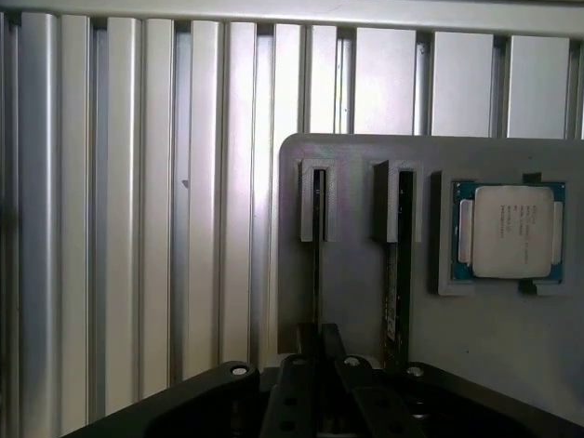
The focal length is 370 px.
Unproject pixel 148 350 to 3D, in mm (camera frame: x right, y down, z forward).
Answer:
(-72, 66, 181)

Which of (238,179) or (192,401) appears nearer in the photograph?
(192,401)

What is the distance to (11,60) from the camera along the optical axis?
0.579 feet

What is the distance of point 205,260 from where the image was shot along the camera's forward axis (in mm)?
182

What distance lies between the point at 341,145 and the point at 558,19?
13.1 centimetres

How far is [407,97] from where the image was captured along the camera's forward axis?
18.4 cm

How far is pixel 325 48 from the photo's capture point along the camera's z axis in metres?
0.18

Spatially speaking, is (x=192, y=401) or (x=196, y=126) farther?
(x=196, y=126)

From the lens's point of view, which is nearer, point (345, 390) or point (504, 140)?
point (345, 390)

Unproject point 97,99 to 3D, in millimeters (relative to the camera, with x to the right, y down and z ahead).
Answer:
(-96, -59, 179)

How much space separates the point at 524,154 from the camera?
17.9cm

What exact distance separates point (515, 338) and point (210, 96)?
194mm

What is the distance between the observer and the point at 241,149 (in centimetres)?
18.2

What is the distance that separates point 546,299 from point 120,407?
0.22m

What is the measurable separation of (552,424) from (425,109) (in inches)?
5.85

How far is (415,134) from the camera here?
185 millimetres

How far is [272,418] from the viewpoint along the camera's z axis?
0.254 feet

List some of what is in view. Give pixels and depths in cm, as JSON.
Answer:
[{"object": "square silver processor chip", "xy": [512, 231], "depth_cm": 16.6}, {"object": "grey holder", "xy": [356, 274], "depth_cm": 17.6}, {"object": "ram", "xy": [315, 260], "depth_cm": 17.1}]
